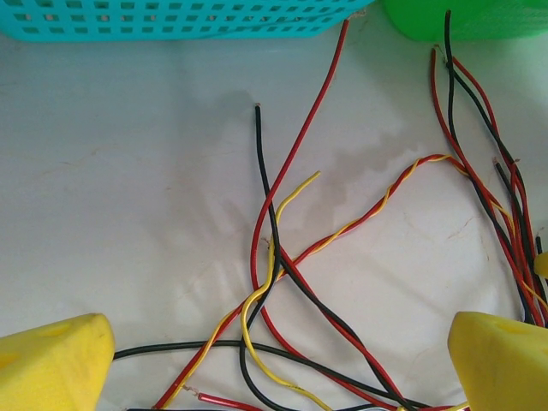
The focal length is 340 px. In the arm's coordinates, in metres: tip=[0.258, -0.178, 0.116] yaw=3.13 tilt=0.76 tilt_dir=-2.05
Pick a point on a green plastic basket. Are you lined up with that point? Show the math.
Green plastic basket: at (476, 19)
Spot straight below the gripper: (208, 305)
Error right in the image ≈ 0.173 m
Error up in the image ≈ 0.192 m
Image right, in the arm's axes = (cos(yaw), sin(yaw)) = (cos(3.13), sin(3.13)) = (-1.000, 0.012)
Image up, in the arm's axes = (-sin(yaw), cos(yaw)) = (-0.012, -1.000)
Move = error right * image right + error up * image up = 0.173 * (-1.000, 0.012) + 0.192 * (-0.012, -1.000) = (-0.175, -0.190) m
New position = tip + move = (0.258, -0.178) + (-0.175, -0.190) = (0.083, -0.368) m
Length of the move = sqrt((-0.175)^2 + (-0.190)^2) = 0.258 m
Lined up (within 0.02 m)? 0.258 >= 0.02, so no
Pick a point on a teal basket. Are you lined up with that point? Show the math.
Teal basket: at (29, 20)
Spot straight below the gripper: (208, 305)
Error right in the image ≈ -0.090 m
Error up in the image ≈ 0.126 m
Image right, in the arm's axes = (cos(yaw), sin(yaw)) = (cos(3.13), sin(3.13)) = (-1.000, 0.012)
Image up, in the arm's axes = (-sin(yaw), cos(yaw)) = (-0.012, -1.000)
Move = error right * image right + error up * image up = -0.090 * (-1.000, 0.012) + 0.126 * (-0.012, -1.000) = (0.088, -0.127) m
New position = tip + move = (0.258, -0.178) + (0.088, -0.127) = (0.346, -0.305) m
Length of the move = sqrt(0.088^2 + (-0.127)^2) = 0.155 m
Lined up (within 0.02 m)? 0.155 >= 0.02, so no
